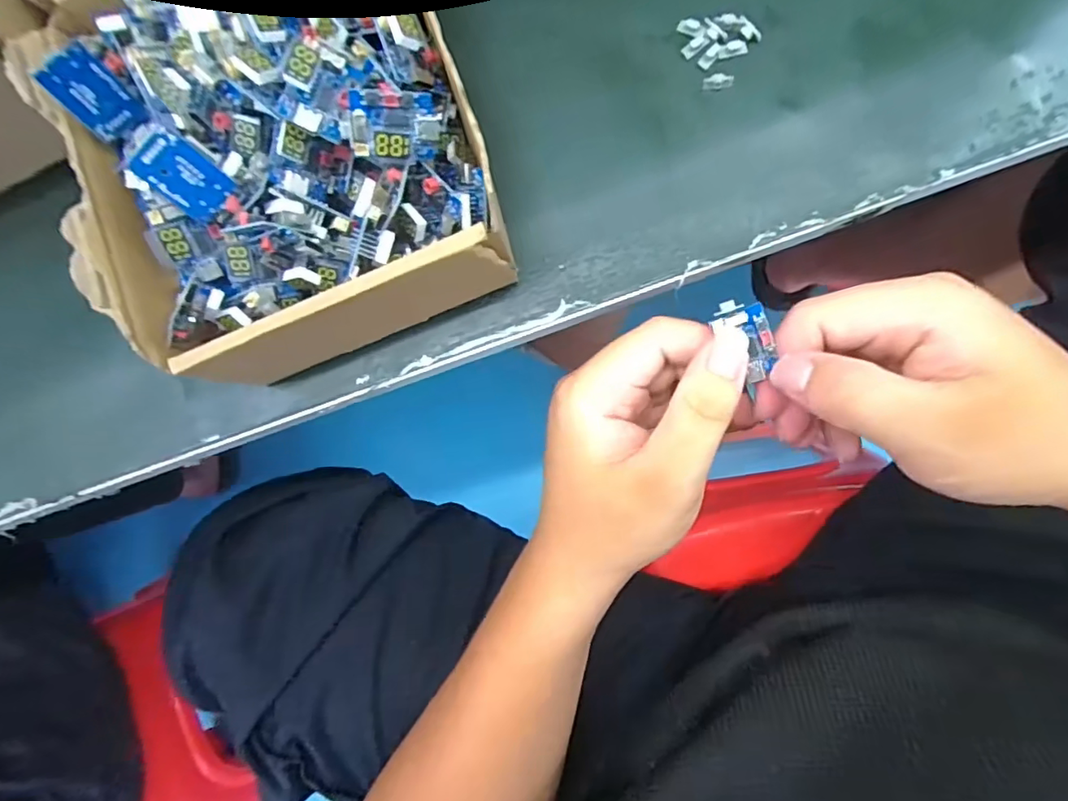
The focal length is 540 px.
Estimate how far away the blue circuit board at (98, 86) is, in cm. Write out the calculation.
Endpoints: (53, 54), (131, 132)
Real size ≈ 4.2 cm
Size in the image = √((131 − 53)² + (132 − 54)²) = 110 px
Distance from the camera = focal length × real size ÷ size in the image = 540 × 4.2 ÷ 110 = 20.6 cm
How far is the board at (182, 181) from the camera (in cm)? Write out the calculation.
Endpoints: (142, 141), (224, 207)
Real size ≈ 3.8 cm
Size in the image = √((224 − 142)² + (207 − 141)²) = 105 px
Distance from the camera = focal length × real size ÷ size in the image = 540 × 3.8 ÷ 105 = 19.5 cm
